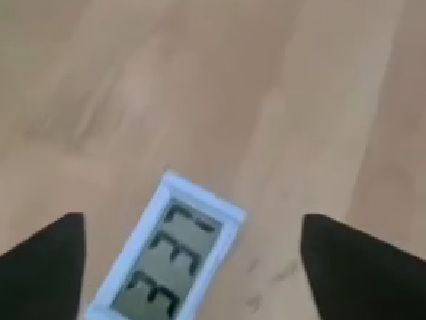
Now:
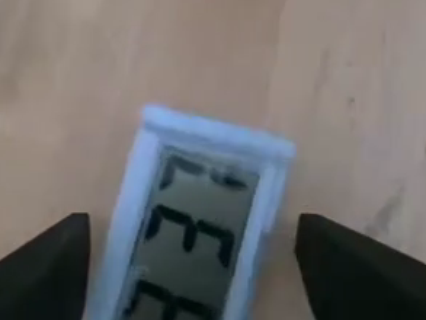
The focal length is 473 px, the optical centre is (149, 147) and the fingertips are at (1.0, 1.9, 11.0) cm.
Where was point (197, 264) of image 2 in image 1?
[175, 269]
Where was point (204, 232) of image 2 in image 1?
[184, 252]
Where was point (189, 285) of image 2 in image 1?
[168, 281]
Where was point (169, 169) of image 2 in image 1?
[171, 211]
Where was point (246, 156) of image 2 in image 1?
[217, 213]
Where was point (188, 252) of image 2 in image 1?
[172, 261]
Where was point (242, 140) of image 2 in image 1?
[217, 204]
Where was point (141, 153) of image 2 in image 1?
[158, 198]
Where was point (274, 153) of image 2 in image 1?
[233, 215]
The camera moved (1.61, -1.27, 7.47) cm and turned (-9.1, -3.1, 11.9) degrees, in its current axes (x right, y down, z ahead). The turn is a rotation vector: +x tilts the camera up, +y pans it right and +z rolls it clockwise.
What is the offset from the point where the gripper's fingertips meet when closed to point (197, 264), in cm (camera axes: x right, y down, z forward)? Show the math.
Match in image 1: (175, 269)
Lens distortion: small
With the camera's turn undone = (175, 269) rotated by (9.1, 3.1, -11.9) degrees = (216, 182)
Disparity in y = 182 - 264 = -82 px
Pixels from centre = 182 - 147 = 35 px
Depth = (focal length * move down - pixels from centre * move ahead) / disparity = (473 * (-1.27) - 35 * 7.47) / (-82) = (-600.71 - 261.45) / (-82) = -862.16 / (-82) = 10.5 cm
Right of the camera = (x - centre x) * depth / focal length = (197 - 149) * 10.5 / 473 = 1.1 cm
Down from the camera = (y - centre y) * depth / focal length = (264 - 147) * 10.5 / 473 = 2.6 cm
From the fingertips = (right, down, depth) - fingertips = (1.1, 2.6, 10.5) - (1.0, 1.9, 11.0) = (0.1, 0.7, -0.5) cm
If I closed now, would that point be between the fingertips? yes
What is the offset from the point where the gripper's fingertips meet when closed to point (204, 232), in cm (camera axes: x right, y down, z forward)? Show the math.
Match in image 1: (184, 252)
Lens distortion: small
With the camera's turn undone = (184, 252) rotated by (9.1, 3.1, -11.9) degrees = (222, 164)
Disparity in y = 164 - 232 = -68 px
Pixels from centre = 164 - 147 = 17 px
Depth = (focal length * move down - pixels from centre * move ahead) / disparity = (473 * (-1.27) - 17 * 7.47) / (-68) = (-600.71 - 126.99) / (-68) = -727.7 / (-68) = 10.7 cm
Right of the camera = (x - centre x) * depth / focal length = (204 - 149) * 10.7 / 473 = 1.2 cm
Down from the camera = (y - centre y) * depth / focal length = (232 - 147) * 10.7 / 473 = 1.9 cm
From the fingertips = (right, down, depth) - fingertips = (1.2, 1.9, 10.7) - (1.0, 1.9, 11.0) = (0.2, 0.0, -0.3) cm
If I closed now, would that point be between the fingertips? yes
